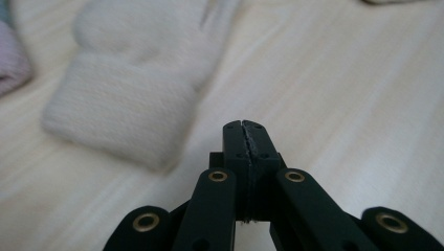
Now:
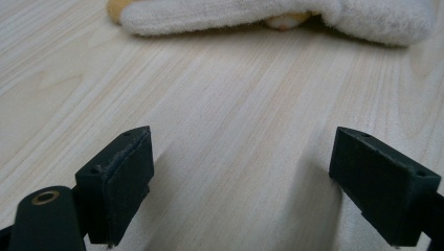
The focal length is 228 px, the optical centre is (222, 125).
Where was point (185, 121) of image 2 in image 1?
hidden
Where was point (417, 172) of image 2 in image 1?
on the gripper
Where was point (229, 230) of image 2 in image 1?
out of view
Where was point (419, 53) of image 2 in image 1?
out of view
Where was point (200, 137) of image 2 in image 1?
hidden
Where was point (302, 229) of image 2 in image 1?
out of view
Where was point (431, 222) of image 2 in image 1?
on the gripper
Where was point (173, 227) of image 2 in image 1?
out of view
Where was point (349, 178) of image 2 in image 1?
on the gripper
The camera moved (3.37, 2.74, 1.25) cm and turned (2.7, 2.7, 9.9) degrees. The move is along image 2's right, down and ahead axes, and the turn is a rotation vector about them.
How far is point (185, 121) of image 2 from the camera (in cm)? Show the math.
Match in image 1: hidden, so can't triangulate
Estimated depth: about 11.6 cm
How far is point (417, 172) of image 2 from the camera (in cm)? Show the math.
Match in image 1: it moves with the camera, so can't triangulate
Estimated depth: about 5.9 cm
